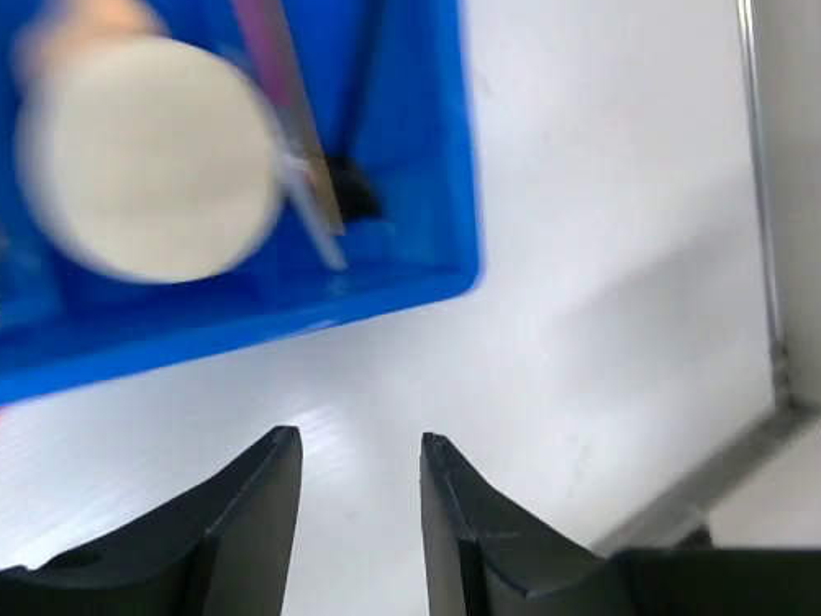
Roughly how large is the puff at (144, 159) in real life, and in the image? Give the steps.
Real size ≈ 9.7 cm
Opposite edges: (17, 159), (277, 159)
Apparent size = 277 − 17 = 260 px
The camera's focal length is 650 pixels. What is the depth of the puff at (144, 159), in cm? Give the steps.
Depth = focal length × real size / apparent size = 650 × 9.7 / 260 = 24.2 cm
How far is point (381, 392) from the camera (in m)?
0.37
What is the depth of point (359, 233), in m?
0.34
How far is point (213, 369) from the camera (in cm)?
32.2
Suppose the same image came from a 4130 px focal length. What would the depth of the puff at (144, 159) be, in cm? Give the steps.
Depth = focal length × real size / apparent size = 4130 × 9.7 / 260 = 154.1 cm
